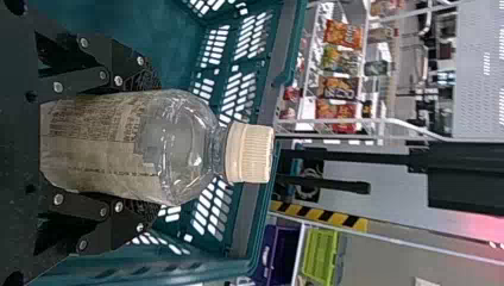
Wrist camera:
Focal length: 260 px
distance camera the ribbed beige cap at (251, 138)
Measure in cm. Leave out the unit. 14
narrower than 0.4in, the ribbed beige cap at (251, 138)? no
